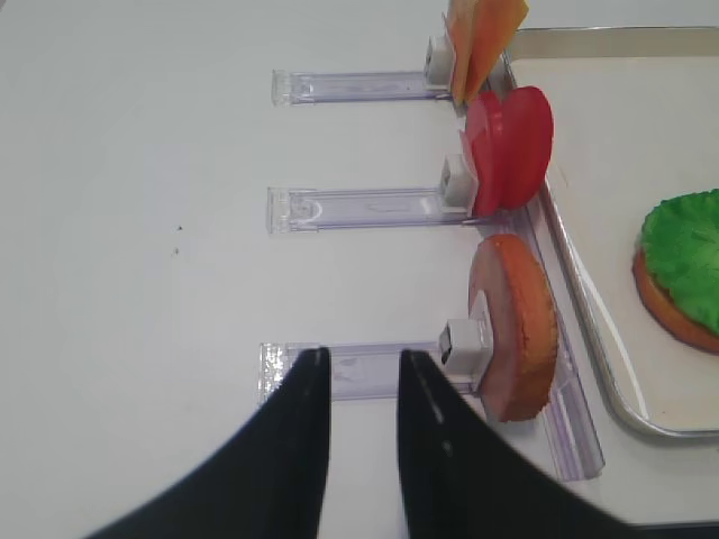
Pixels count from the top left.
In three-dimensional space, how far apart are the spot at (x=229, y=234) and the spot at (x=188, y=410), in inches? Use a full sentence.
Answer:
The estimated distance from the spot at (x=188, y=410) to the spot at (x=229, y=234) is 4.8 in.
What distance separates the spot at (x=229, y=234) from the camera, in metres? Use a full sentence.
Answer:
The spot at (x=229, y=234) sits 0.381 m from the camera.
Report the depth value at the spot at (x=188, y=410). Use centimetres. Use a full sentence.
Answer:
The spot at (x=188, y=410) has a depth from the camera of 31.5 cm.
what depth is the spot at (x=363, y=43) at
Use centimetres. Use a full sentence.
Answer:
Measured from the camera, the spot at (x=363, y=43) is 49.9 cm away.
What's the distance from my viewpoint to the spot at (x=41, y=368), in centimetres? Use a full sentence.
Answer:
The camera sees the spot at (x=41, y=368) at a depth of 33.2 cm.
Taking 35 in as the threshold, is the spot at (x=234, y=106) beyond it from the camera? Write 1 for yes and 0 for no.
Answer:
0
